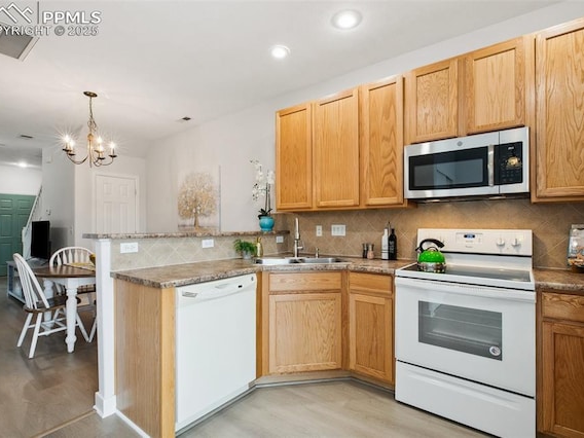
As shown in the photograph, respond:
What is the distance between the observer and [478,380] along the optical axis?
176 centimetres

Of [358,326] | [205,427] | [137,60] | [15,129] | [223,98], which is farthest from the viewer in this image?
[15,129]

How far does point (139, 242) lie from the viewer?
7.05ft

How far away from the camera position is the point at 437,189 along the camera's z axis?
216cm

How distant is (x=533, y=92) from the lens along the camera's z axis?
1.83 metres

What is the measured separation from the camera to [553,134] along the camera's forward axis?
69.9 inches

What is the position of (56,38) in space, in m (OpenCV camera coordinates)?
(-1.84, -1.41, 2.43)

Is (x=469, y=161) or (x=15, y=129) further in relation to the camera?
(x=15, y=129)

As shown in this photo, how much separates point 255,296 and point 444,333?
1306 millimetres

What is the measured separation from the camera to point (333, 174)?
2.71 meters

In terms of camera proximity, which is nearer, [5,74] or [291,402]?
[291,402]

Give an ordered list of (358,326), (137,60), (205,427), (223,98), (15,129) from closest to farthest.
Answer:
(205,427) < (358,326) < (137,60) < (223,98) < (15,129)

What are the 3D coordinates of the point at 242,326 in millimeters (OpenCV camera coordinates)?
(-347, 753, 2145)

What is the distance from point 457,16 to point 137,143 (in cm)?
508

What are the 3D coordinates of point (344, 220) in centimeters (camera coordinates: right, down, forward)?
(53, 1, 298)

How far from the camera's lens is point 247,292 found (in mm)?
2193

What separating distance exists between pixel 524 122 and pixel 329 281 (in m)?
1.68

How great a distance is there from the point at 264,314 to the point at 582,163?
224 centimetres

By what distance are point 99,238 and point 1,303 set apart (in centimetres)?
469

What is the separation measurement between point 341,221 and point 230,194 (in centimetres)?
173

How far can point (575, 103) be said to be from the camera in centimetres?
171

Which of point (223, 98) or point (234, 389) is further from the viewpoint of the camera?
point (223, 98)

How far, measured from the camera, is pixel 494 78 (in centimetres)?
197
